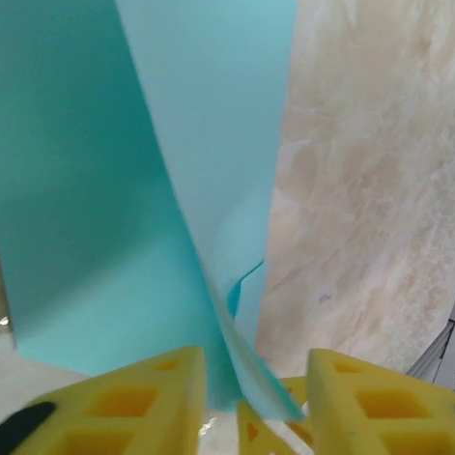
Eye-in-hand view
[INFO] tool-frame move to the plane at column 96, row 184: 0.040 m to the left, 0.040 m up, 0.020 m forward
